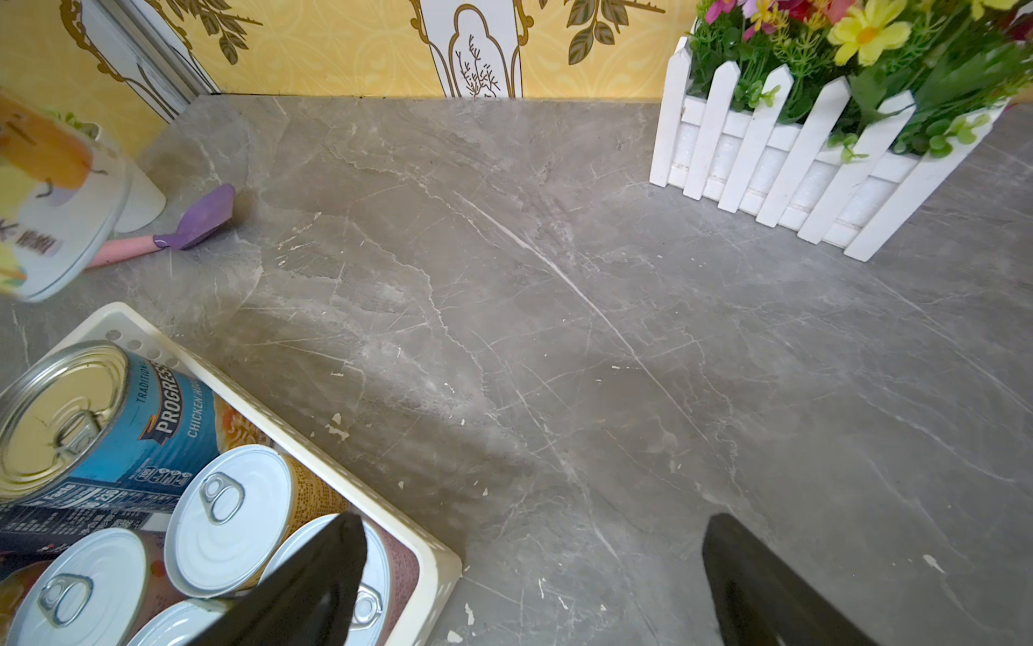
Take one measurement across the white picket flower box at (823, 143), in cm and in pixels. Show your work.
True size: about 12.5 cm
Endpoints: (803, 238), (837, 79)
Size in the image = sqrt((837 - 803)^2 + (238 - 79)^2) = 163 px
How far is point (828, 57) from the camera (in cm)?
24.2
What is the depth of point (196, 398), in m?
0.242
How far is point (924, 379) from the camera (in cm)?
26.3
